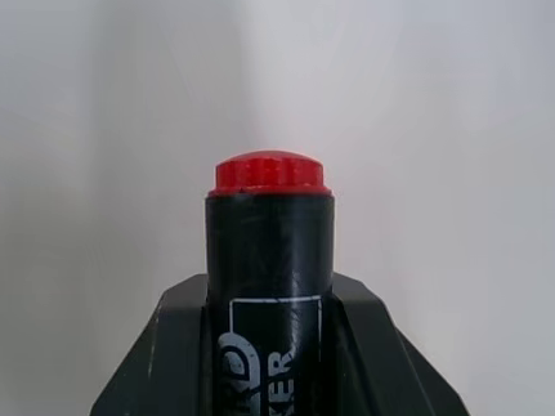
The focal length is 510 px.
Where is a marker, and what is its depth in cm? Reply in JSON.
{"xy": [271, 200], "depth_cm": 7.0}
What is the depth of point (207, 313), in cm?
7.6
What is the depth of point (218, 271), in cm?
7.4
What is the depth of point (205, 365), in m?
0.067
